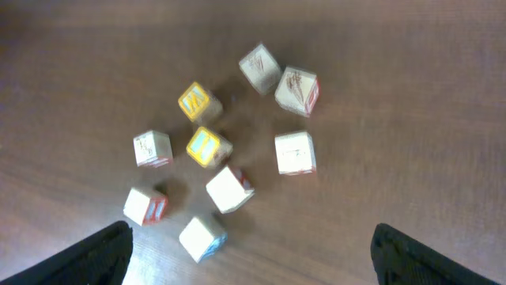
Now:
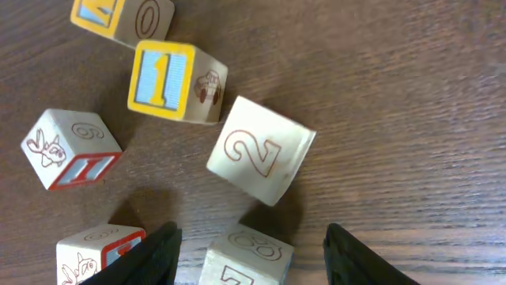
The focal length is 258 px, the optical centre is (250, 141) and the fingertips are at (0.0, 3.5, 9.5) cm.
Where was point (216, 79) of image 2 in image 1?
[224, 151]
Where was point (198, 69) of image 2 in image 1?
[219, 146]
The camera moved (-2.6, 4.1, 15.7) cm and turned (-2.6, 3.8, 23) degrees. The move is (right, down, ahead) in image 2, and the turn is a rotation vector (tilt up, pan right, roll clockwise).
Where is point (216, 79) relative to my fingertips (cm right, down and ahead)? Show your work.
Same point in image 1: (224, 151)
Lens distortion: small
Corrected for the turn = (224, 151) rotated by (2.6, -3.8, -23) degrees = (211, 152)
Disparity in y = 152 - 79 = 73 px
Pixels from centre = 152 - 141 = 11 px
Depth = (focal length · move down - pixels from centre · move ahead) / disparity = (258 · 4.1 - 11 · 15.7) / 73 = (1057.8 - 172.7) / 73 = 885.1 / 73 = 12.1 cm
Right of the camera = (x - centre x) · depth / focal length = (216 - 250) · 12.1 / 258 = -1.6 cm
Down from the camera = (y - centre y) · depth / focal length = (79 - 141) · 12.1 / 258 = -2.9 cm
Offset = (right, down, depth) - fingertips = (-1.6, -2.9, 12.1) - (0.0, 3.5, 9.5) = (-1.6, -6.4, 2.6) cm
Would closing now pinch that exact spot? no
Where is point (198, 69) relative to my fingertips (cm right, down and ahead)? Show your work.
Same point in image 1: (219, 146)
Lens distortion: small
Corrected for the turn = (219, 146) rotated by (2.6, -3.8, -23) degrees = (204, 150)
Disparity in y = 150 - 69 = 81 px
Pixels from centre = 150 - 141 = 9 px
Depth = (focal length · move down - pixels from centre · move ahead) / disparity = (258 · 4.1 - 9 · 15.7) / 81 = (1057.8 - 141.3) / 81 = 916.5 / 81 = 11.3 cm
Right of the camera = (x - centre x) · depth / focal length = (198 - 250) · 11.3 / 258 = -2.3 cm
Down from the camera = (y - centre y) · depth / focal length = (69 - 141) · 11.3 / 258 = -3.2 cm
Offset = (right, down, depth) - fingertips = (-2.3, -3.2, 11.3) - (0.0, 3.5, 9.5) = (-2.3, -6.7, 1.8) cm
Would closing now pinch that exact spot? no
